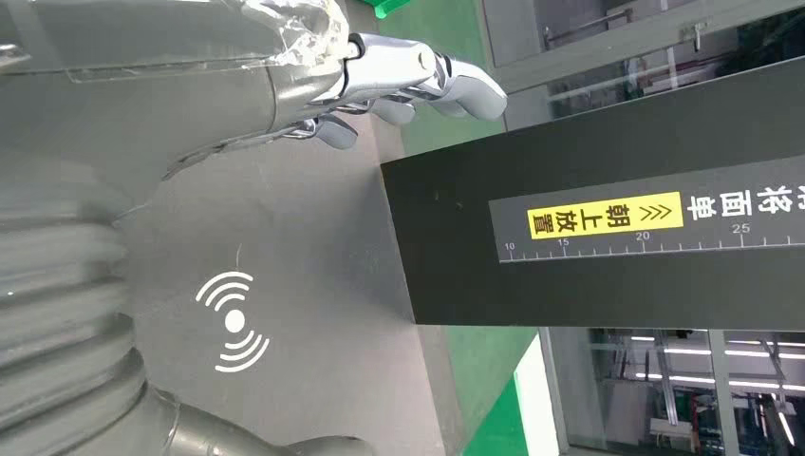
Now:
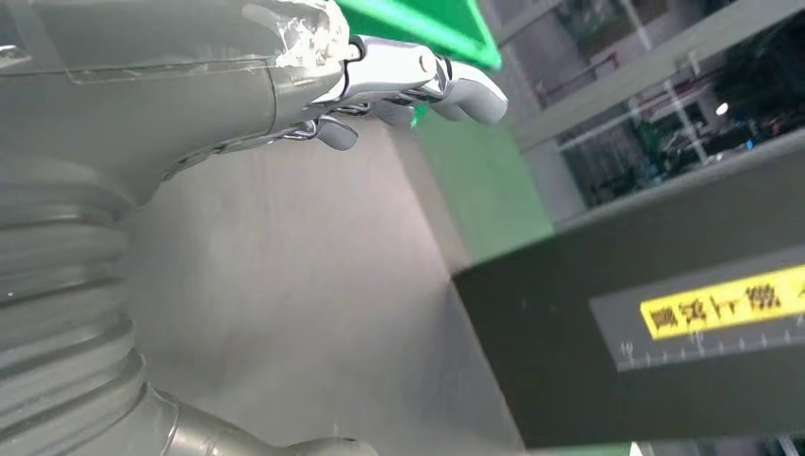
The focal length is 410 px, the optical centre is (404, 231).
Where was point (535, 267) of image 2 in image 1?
[452, 165]
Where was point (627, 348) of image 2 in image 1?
[510, 246]
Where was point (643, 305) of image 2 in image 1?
[529, 210]
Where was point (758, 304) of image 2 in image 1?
[614, 221]
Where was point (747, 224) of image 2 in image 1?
[624, 151]
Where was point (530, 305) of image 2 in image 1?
[441, 198]
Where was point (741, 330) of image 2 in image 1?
[597, 240]
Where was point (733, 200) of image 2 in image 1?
[619, 129]
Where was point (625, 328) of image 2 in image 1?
[511, 228]
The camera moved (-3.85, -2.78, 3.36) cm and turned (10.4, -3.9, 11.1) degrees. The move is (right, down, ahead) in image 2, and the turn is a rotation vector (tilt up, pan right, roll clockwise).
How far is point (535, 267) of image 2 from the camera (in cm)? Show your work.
Match in image 1: (452, 165)
Lens distortion: small
Corrected for the turn = (452, 165) rotated by (-10.4, 3.9, -11.1) degrees = (473, 229)
Parallax in x = 473 - 535 = -62 px
Pixels from centre = 473 - 404 = 69 px
Depth = (focal length * move right - pixels from centre * move ahead) / parallax = (410 * (-3.85) - 69 * 3.36) / (-62) = (-1578.5 - 231.84) / (-62) = -1810.34 / (-62) = 29.2 cm
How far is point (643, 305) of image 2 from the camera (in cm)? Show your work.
Match in image 1: (529, 210)
Lens distortion: small
Corrected for the turn = (529, 210) rotated by (-10.4, 3.9, -11.1) degrees = (561, 258)
Parallax in x = 561 - 643 = -82 px
Pixels from centre = 561 - 404 = 157 px
Depth = (focal length * move right - pixels from centre * move ahead) / parallax = (410 * (-3.85) - 157 * 3.36) / (-82) = (-1578.5 - 527.52) / (-82) = -2106.02 / (-82) = 25.7 cm
